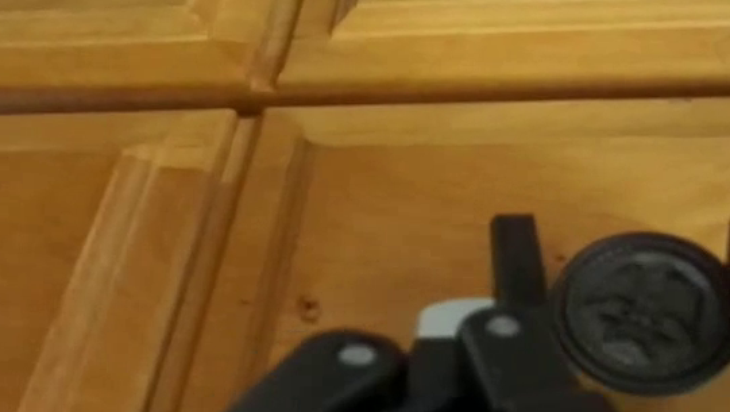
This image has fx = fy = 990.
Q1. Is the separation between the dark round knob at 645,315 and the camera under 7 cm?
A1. Nope.

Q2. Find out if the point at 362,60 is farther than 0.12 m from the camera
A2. Yep.

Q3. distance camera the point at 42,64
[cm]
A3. 26.1 cm.

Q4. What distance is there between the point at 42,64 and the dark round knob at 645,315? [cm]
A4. 17.1 cm.

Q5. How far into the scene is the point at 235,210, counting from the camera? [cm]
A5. 22.3 cm.

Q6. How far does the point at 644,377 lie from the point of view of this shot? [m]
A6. 0.154 m.

